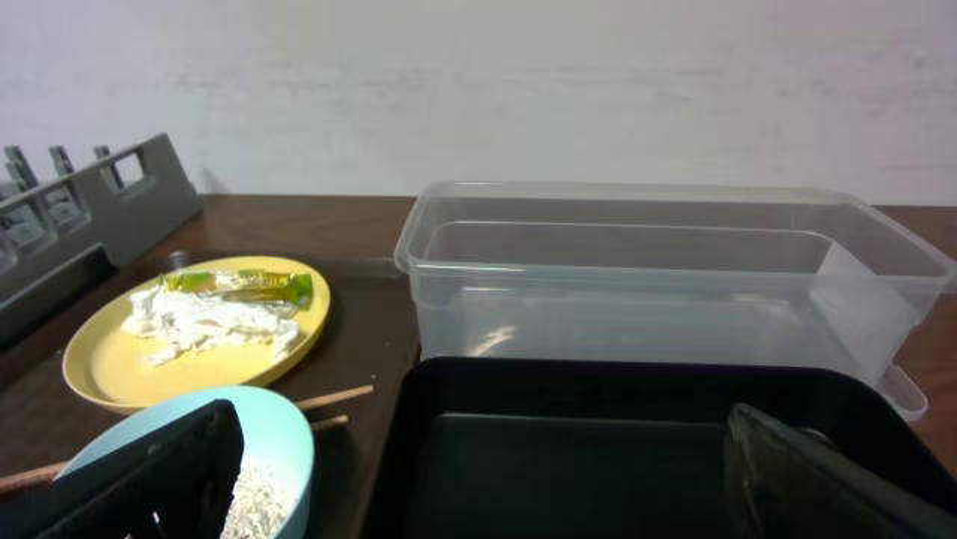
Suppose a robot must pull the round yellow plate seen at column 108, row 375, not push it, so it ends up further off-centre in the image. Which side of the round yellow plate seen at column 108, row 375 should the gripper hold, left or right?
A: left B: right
A
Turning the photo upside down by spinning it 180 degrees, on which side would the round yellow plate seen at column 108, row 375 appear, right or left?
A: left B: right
B
